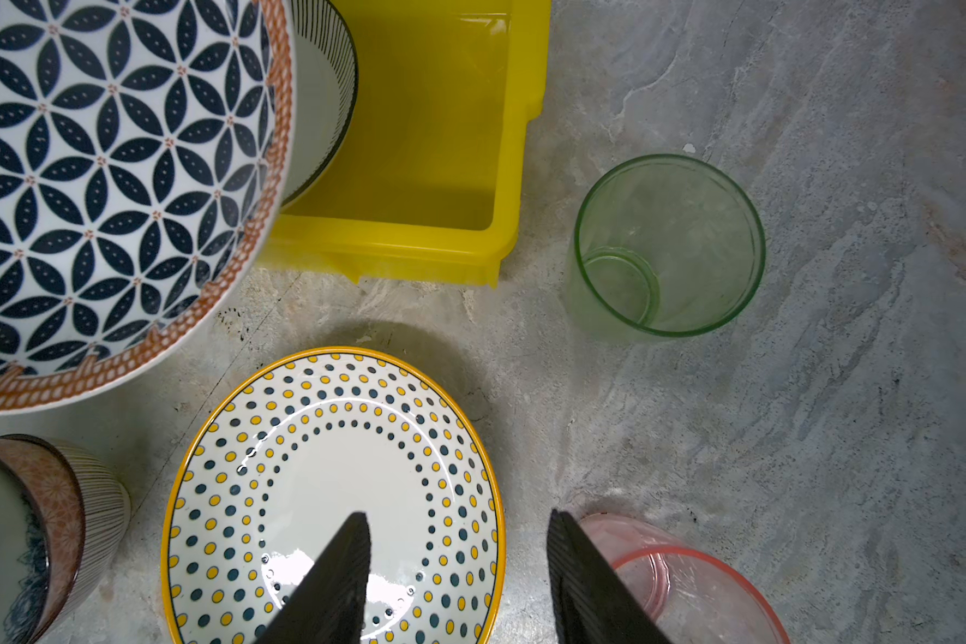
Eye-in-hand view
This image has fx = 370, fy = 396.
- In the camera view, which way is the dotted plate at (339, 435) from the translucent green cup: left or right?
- left
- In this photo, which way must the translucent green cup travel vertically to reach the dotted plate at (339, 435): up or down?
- down
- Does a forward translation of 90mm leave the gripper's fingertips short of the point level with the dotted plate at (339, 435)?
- yes
